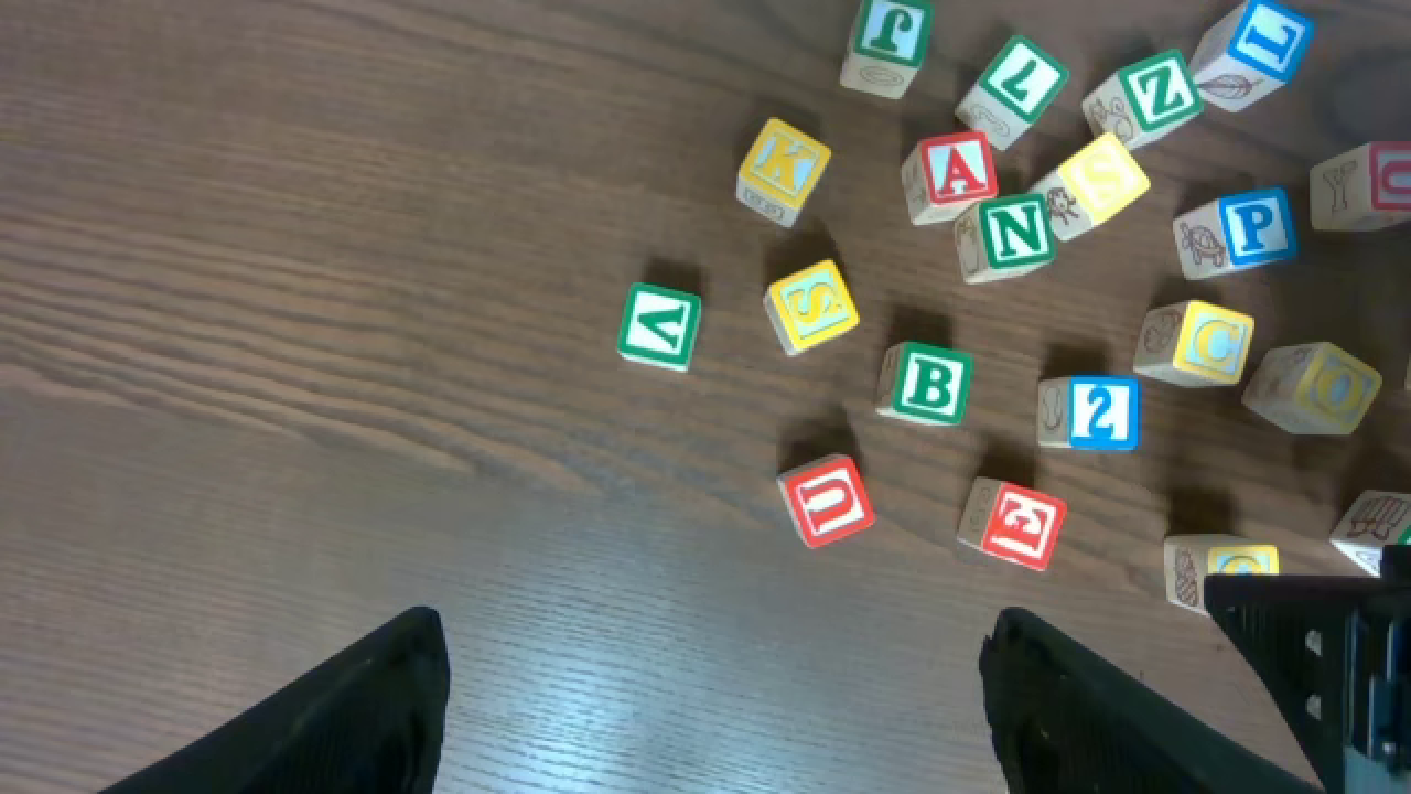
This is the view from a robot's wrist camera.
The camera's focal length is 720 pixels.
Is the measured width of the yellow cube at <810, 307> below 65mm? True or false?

True.

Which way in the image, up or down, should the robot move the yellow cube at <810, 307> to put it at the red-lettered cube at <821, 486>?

down

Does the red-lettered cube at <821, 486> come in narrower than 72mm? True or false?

True.

